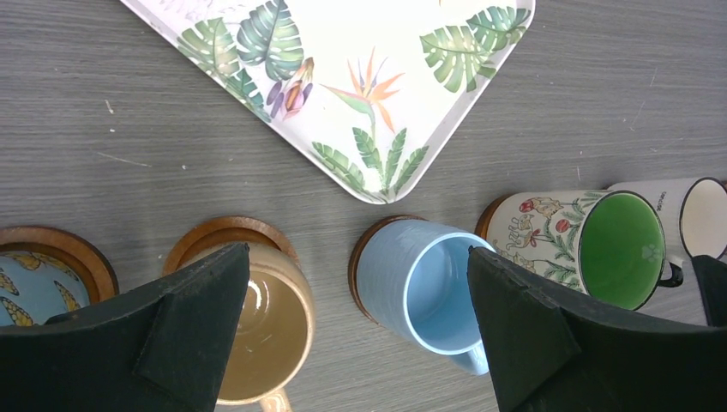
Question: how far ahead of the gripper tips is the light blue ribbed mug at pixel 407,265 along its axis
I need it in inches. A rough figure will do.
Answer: about 2 in

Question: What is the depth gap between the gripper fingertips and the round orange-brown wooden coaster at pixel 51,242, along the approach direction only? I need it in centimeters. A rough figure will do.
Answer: about 6 cm

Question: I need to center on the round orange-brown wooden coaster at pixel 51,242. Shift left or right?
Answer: left

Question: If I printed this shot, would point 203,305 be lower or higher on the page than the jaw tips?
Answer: lower

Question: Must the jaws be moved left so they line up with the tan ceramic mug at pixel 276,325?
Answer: yep

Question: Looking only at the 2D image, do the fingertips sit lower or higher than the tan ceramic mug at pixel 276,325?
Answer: higher

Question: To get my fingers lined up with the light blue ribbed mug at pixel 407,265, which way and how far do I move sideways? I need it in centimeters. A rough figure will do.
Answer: right: 3 cm

